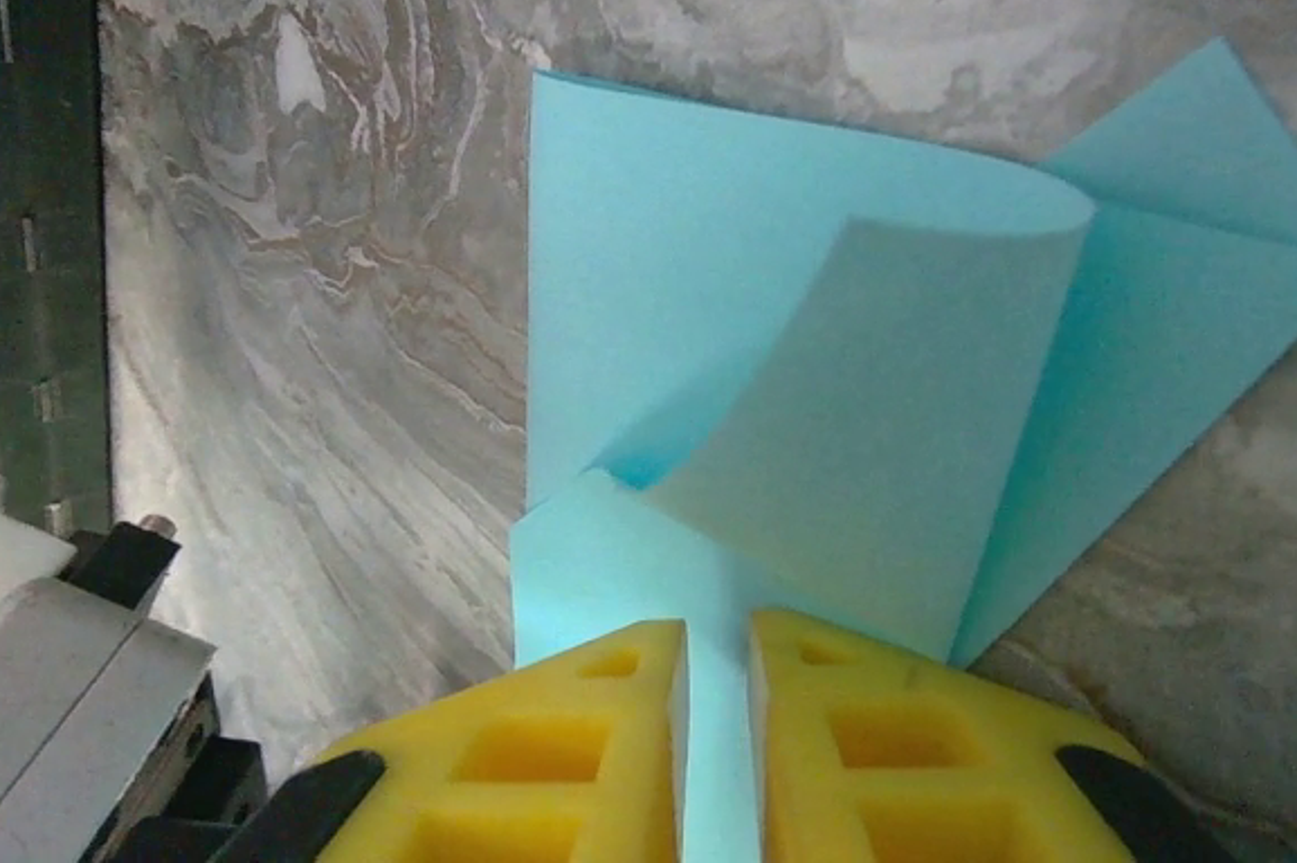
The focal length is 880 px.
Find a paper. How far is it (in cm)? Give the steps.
Pixel: (875, 374)
Endpoints: (622, 87), (1062, 571)
Size in the image = √((1062 − 622)² + (571 − 87)²) = 654 px
True size ≈ 6.3 cm
Distance = focal length × true size / size in the image = 880 × 6.3 / 654 = 8.5 cm
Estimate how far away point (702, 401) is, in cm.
9.5
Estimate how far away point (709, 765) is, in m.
0.107
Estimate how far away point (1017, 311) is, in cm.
6.7
